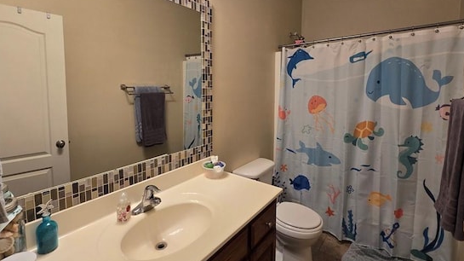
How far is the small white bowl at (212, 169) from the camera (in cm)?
143.8
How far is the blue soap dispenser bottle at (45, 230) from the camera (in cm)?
79.1
